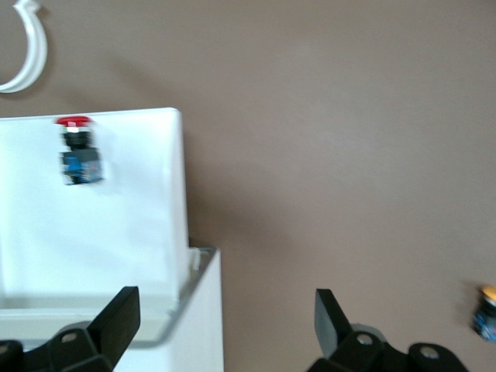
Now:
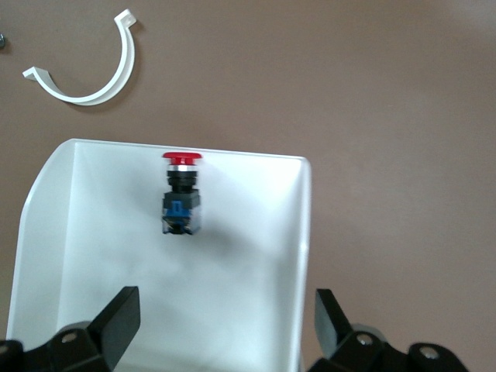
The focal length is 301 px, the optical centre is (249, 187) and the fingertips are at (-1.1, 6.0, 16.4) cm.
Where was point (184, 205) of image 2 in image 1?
[79, 159]
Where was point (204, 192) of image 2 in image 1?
[103, 150]
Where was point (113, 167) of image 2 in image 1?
[23, 139]
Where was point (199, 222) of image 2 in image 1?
[100, 174]
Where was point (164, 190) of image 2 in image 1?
[63, 150]
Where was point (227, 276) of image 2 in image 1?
[131, 215]
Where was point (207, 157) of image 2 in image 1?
[97, 119]
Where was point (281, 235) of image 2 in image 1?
[165, 175]
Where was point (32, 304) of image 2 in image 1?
out of view
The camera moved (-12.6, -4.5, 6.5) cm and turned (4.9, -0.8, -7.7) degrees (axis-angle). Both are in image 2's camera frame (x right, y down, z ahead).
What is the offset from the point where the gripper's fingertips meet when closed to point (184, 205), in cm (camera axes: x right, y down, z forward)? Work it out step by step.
Match in image 1: (79, 159)
Lens distortion: small
Without the rotation = (79, 159) rotated by (-4.9, 0.8, 7.7) degrees = (89, 163)
Disparity in x = 89 - 184 = -95 px
Pixels from centre = 89 - 249 = -160 px
Depth = (focal length × move right - pixels from centre × move ahead) / disparity = (301 × (-12.6) - (-160) × 6.5) / (-95) = (-3792.6 - (-1040)) / (-95) = -2752.6 / (-95) = 29.0 cm
Right of the camera = (x - centre x) × depth / focal length = (184 - 249) × 29.0 / 301 = -6.3 cm
Down from the camera = (y - centre y) × depth / focal length = (205 - 187) × 29.0 / 301 = 1.7 cm
Offset = (right, down, depth) - fingertips = (-6.3, 1.7, 29.0) - (-1.1, 6.0, 16.4) = (-5.2, -4.3, 12.6) cm
Between the fingers? no
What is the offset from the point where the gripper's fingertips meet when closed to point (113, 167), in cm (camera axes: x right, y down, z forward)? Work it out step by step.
Match in image 1: (23, 139)
Lens distortion: small
Without the rotation = (23, 139) rotated by (-4.9, 0.8, 7.7) degrees = (39, 137)
Disparity in x = 39 - 113 = -74 px
Pixels from centre = 39 - 249 = -210 px
Depth = (focal length × move right - pixels from centre × move ahead) / disparity = (301 × (-12.6) - (-210) × 6.5) / (-74) = (-3792.6 - (-1365)) / (-74) = -2427.6 / (-74) = 32.8 cm
Right of the camera ≈ -15.0 cm
Down from the camera ≈ -2.1 cm
Offset = (right, down, depth) - fingertips = (-15.0, -2.1, 32.8) - (-1.1, 6.0, 16.4) = (-13.9, -8.1, 16.4) cm
Between the fingers? no
